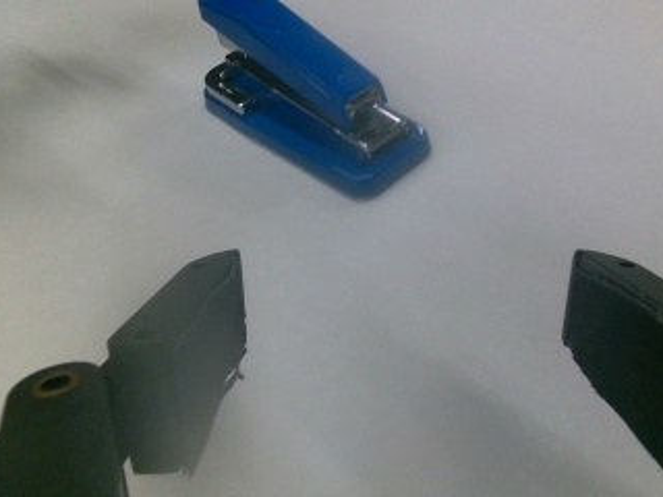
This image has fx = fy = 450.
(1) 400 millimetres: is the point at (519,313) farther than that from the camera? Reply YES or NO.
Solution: NO.
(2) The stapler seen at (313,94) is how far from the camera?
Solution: Around 193 millimetres.
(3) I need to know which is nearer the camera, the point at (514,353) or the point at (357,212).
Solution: The point at (514,353).
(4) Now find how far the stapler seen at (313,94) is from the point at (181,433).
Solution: Around 157 millimetres.
